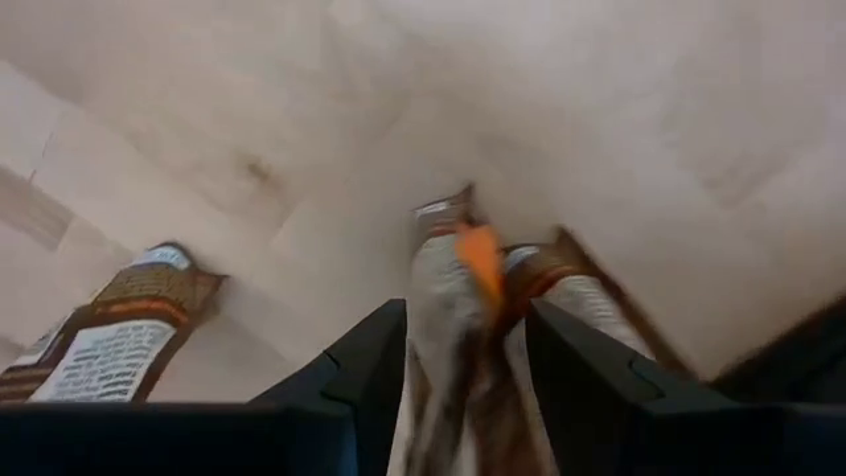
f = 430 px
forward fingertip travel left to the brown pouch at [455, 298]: 11 millimeters
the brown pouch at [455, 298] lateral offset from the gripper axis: 2 millimeters left
